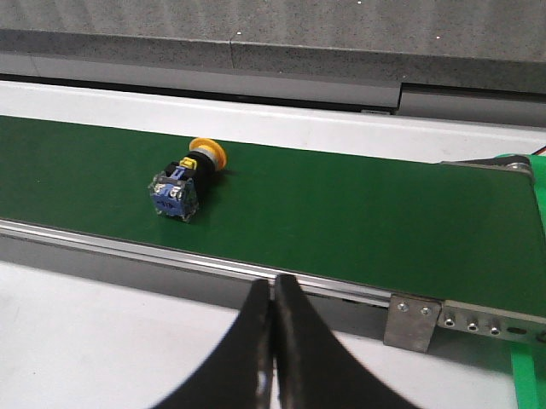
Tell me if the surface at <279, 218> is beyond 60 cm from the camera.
nope

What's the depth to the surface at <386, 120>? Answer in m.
0.566 m

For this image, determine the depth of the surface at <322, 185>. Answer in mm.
381 mm

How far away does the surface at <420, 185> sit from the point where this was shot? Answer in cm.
37.2 cm

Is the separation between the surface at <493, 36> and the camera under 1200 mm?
yep

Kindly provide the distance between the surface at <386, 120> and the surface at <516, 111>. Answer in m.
0.155 m

